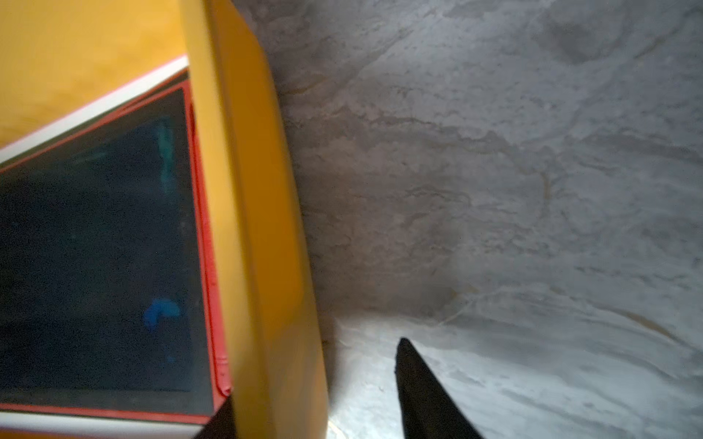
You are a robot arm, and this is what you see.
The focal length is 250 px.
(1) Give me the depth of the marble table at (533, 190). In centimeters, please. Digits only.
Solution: 10.0
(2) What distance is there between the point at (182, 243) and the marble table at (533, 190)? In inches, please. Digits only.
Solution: 6.4
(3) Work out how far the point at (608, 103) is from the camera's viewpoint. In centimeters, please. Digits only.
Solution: 9.4
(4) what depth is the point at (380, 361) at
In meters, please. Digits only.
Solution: 0.114
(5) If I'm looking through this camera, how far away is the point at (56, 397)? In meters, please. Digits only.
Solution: 0.151
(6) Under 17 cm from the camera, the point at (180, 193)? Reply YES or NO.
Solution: YES
